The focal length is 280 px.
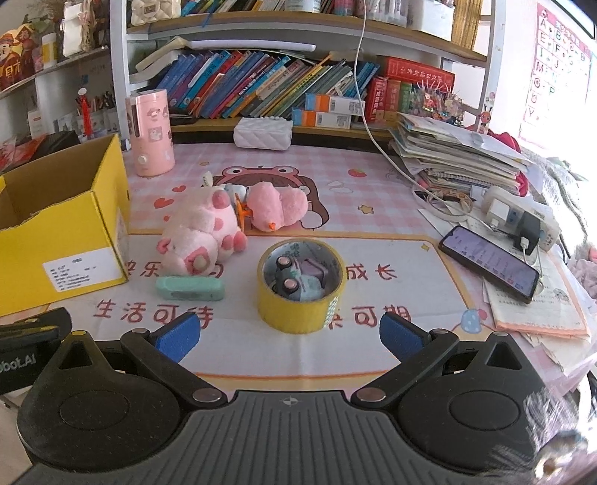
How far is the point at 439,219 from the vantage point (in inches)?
16.06

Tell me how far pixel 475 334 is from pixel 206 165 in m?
0.517

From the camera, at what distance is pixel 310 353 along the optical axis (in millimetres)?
227

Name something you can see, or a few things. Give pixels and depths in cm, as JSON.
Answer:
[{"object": "yellow tape roll", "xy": [300, 287], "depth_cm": 23.2}]

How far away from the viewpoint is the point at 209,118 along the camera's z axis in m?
0.661

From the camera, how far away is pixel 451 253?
1.093ft

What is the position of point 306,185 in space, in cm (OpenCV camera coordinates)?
(3.0, -10.5, 46.2)

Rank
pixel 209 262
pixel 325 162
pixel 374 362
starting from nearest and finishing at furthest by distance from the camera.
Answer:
pixel 374 362 → pixel 209 262 → pixel 325 162

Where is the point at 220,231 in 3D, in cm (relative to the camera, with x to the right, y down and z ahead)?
(-6.9, -1.7, 27.8)

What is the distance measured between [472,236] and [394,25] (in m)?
0.483

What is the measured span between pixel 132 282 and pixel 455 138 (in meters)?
0.547

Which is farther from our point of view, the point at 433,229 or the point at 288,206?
the point at 433,229

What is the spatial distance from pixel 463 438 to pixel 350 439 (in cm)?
2.3

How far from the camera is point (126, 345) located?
0.076 metres

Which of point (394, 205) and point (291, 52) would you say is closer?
point (394, 205)

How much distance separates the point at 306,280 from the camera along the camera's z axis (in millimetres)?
241

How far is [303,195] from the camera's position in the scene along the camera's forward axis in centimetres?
34.1

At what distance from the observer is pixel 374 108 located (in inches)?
25.00
